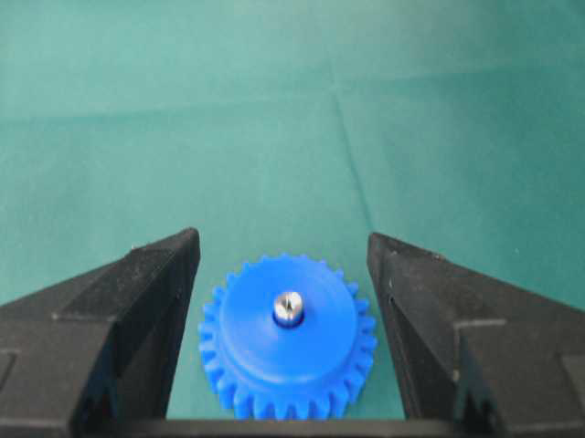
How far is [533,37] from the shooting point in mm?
430

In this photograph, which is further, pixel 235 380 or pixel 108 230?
pixel 108 230

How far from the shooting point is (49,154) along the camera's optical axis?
0.355m

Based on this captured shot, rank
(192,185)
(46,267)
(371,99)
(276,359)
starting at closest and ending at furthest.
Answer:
1. (276,359)
2. (46,267)
3. (192,185)
4. (371,99)

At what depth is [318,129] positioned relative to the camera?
373 millimetres

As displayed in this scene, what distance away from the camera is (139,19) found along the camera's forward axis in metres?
0.427

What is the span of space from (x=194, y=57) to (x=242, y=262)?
167 millimetres

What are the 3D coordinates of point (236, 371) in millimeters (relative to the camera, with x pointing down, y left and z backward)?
(61, 22, -250)

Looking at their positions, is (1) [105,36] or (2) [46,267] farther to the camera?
(1) [105,36]

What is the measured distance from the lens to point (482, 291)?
109 millimetres

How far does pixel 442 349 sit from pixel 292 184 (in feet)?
0.800

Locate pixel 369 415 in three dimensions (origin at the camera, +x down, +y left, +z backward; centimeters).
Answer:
(8.7, -3.7, -27.3)

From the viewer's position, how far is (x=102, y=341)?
0.092 m

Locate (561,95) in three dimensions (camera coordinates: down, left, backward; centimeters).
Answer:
(-8.9, -18.3, -39.7)

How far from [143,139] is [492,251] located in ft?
0.706

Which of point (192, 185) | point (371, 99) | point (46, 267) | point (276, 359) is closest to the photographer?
point (276, 359)

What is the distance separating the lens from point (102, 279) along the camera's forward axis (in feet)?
0.367

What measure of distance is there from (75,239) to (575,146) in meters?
0.305

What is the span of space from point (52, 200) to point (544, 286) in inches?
10.78

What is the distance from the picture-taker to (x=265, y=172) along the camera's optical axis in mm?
352

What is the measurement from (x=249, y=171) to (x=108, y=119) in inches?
3.86

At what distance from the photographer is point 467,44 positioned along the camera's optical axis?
42.4cm

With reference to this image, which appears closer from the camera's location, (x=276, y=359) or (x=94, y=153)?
(x=276, y=359)
